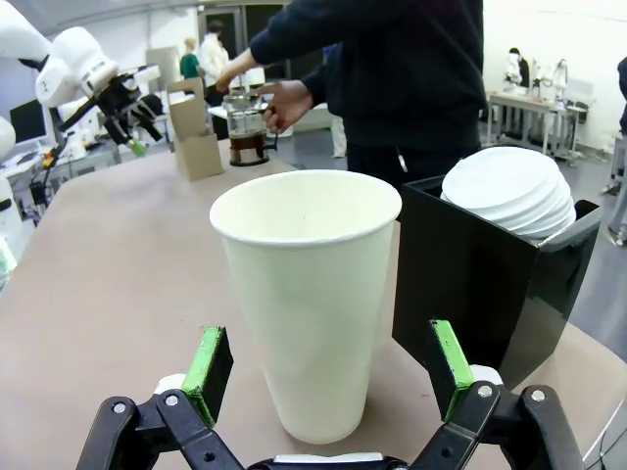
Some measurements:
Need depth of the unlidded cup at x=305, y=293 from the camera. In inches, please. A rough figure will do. 6 inches from the camera.
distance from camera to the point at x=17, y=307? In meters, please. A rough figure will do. 0.36 meters.
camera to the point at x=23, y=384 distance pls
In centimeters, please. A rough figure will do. Somewhere near 25 centimeters.
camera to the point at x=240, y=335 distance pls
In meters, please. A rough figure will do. That's 0.32 meters.
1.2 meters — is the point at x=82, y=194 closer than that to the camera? yes
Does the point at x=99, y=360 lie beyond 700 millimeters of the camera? no
